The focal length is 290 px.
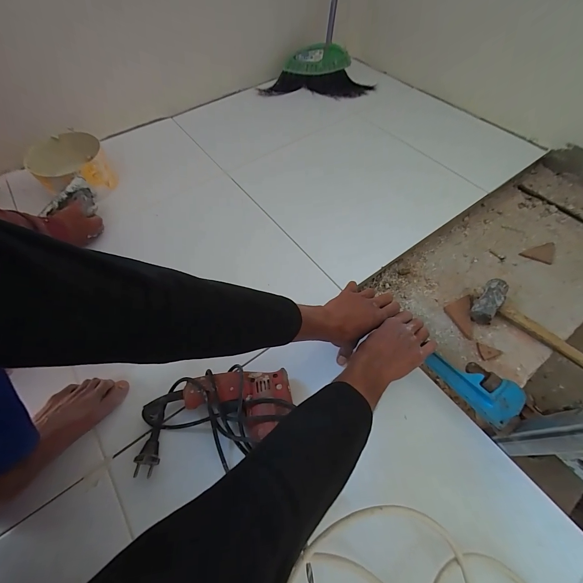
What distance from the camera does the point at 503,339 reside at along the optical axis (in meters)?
0.60

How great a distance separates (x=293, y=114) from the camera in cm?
114.9

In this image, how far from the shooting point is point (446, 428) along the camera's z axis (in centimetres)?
46.9

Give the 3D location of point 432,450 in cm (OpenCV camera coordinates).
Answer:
(22.4, 25.3, 45.6)

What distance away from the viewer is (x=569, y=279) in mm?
688

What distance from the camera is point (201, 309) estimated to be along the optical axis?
9.82 inches

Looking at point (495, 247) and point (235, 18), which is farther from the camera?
point (495, 247)

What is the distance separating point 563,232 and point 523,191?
0.16m

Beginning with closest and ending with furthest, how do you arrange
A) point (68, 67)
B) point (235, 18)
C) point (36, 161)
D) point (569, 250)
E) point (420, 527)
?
point (420, 527) → point (235, 18) → point (68, 67) → point (569, 250) → point (36, 161)

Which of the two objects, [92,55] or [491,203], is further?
[491,203]

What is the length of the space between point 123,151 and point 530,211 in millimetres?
1199

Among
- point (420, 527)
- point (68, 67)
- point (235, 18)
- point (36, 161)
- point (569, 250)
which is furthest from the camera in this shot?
point (36, 161)

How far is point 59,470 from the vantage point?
1.422 feet

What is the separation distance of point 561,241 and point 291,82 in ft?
3.31

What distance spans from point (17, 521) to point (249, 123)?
132.7cm

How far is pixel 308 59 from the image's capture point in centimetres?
103.9

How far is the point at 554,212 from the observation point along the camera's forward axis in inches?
31.38

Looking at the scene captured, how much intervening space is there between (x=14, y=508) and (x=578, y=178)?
1462 millimetres

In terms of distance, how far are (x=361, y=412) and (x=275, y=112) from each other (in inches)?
48.24

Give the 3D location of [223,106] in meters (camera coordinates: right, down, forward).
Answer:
(-0.265, -0.724, 1.123)

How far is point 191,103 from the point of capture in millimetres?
958

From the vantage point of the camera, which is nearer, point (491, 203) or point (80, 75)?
point (80, 75)

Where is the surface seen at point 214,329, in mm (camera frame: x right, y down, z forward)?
(-73, 36, 273)
